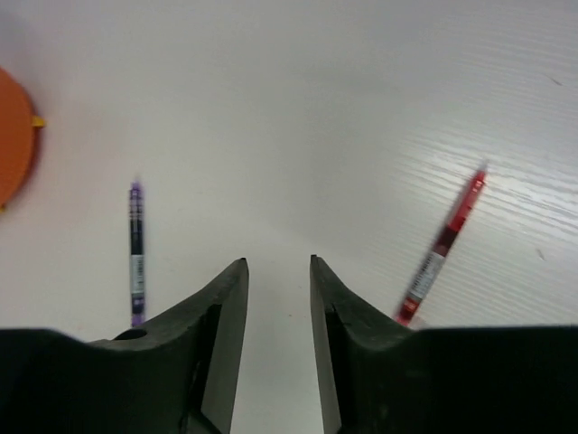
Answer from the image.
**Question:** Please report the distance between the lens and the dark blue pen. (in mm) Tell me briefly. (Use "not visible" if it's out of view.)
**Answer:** 280 mm.

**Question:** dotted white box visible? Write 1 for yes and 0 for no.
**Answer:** 0

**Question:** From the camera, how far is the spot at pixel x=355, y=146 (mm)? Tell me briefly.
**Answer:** 245 mm.

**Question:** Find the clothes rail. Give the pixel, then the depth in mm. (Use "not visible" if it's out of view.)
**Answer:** not visible

